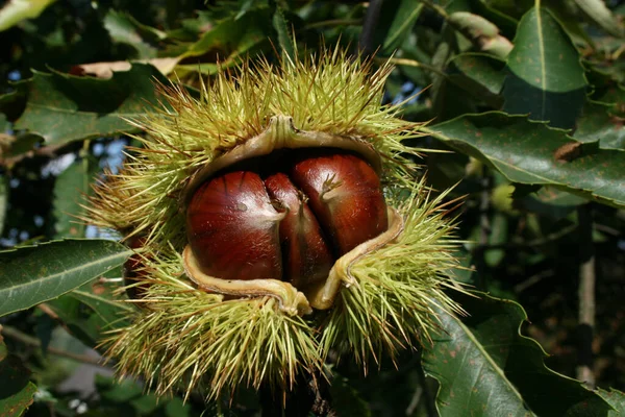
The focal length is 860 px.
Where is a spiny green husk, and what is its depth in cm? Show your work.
Location: (255, 325)
Opposite edges: (143, 375), (390, 69)
Size in the image = √((390 − 143)² + (375 − 69)²) = 393 px
Real size ≈ 10.0 cm
Distance = focal length × real size ÷ size in the image = 860 × 10.0 ÷ 393 = 21.9 cm
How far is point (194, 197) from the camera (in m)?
0.22
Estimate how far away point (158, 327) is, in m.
0.22
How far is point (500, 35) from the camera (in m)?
0.29
